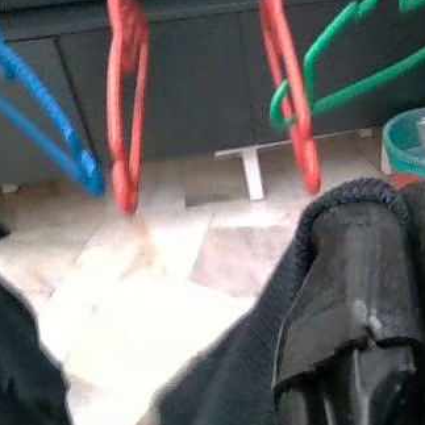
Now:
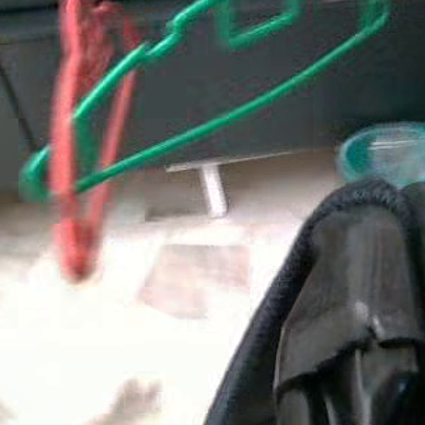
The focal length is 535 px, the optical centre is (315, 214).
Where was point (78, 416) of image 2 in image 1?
[151, 386]
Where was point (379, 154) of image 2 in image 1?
[424, 129]
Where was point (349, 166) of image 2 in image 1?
[391, 144]
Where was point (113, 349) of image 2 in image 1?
[175, 325]
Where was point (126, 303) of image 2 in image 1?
[180, 283]
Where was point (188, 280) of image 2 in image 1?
[237, 260]
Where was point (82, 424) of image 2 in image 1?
[156, 393]
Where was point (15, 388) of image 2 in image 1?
[85, 364]
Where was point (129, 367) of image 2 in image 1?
[193, 340]
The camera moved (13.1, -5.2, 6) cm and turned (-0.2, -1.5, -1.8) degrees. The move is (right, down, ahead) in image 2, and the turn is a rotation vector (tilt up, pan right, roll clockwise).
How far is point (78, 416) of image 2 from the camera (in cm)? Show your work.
In image 1: (151, 386)
Lens distortion: small
Without the rotation = (151, 386) rotated by (0.2, 1.5, 1.8) degrees = (161, 378)
Parallax in x = 161 - 78 = 83 px
Pixels from centre = 161 - 315 = -154 px
Depth = (focal length * move right - pixels from centre * move ahead) / parallax = (535 * 13.1 - (-154) * 6) / 83 = (7008.5 - (-924)) / 83 = 7932.5 / 83 = 95.6 cm
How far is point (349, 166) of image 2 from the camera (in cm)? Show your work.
In image 1: (391, 144)
Lens distortion: small
Without the rotation = (391, 144) rotated by (0.2, 1.5, 1.8) degrees = (408, 144)
Parallax in x = 408 - 349 = 59 px
Pixels from centre = 408 - 315 = 93 px
Depth = (focal length * move right - pixels from centre * move ahead) / parallax = (535 * 13.1 - 93 * 6) / 59 = (7008.5 - 558) / 59 = 6450.5 / 59 = 109.3 cm
